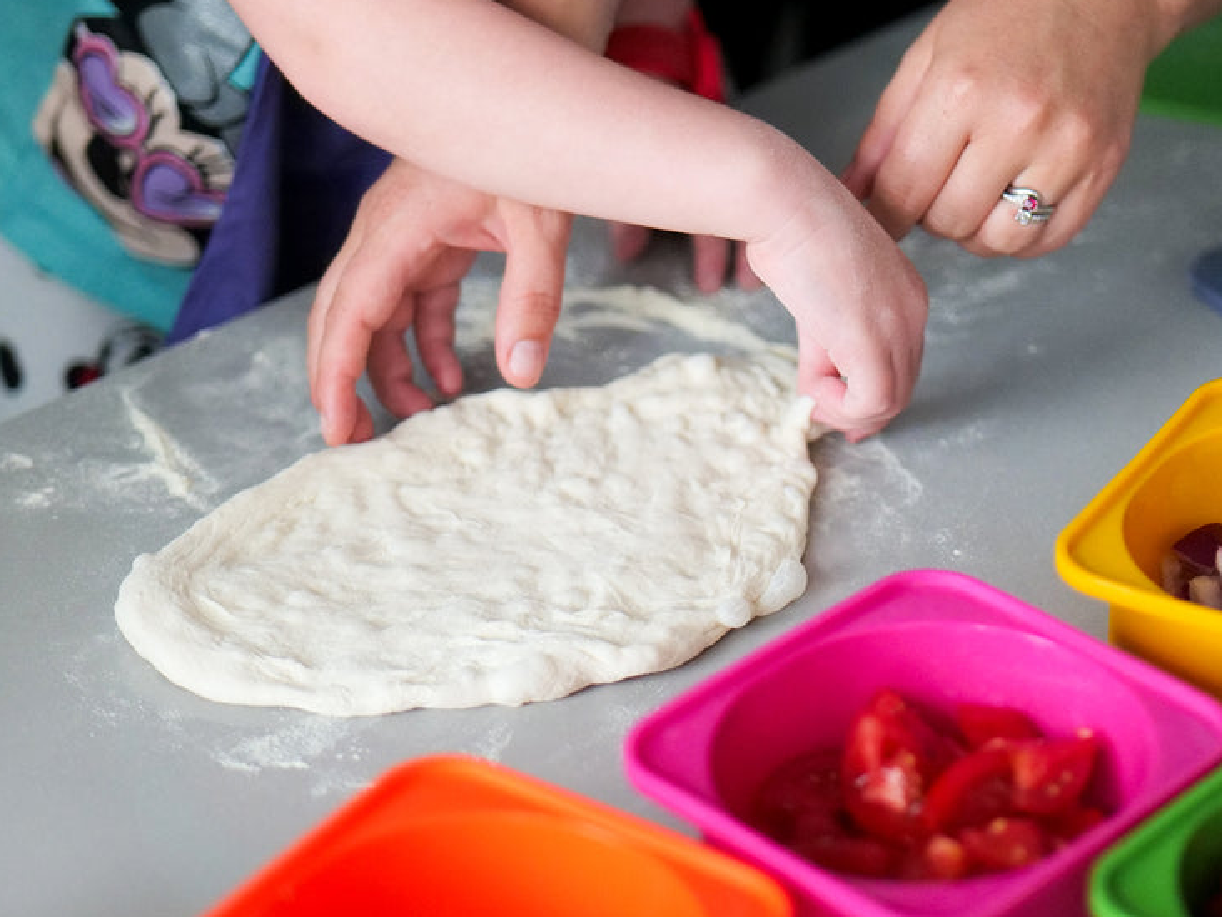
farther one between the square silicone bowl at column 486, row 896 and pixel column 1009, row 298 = pixel column 1009, row 298
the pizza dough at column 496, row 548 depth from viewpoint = 913 millimetres
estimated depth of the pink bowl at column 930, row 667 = 819 millimetres
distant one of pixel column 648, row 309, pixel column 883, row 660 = pixel column 648, row 309
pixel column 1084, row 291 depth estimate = 1058 millimetres
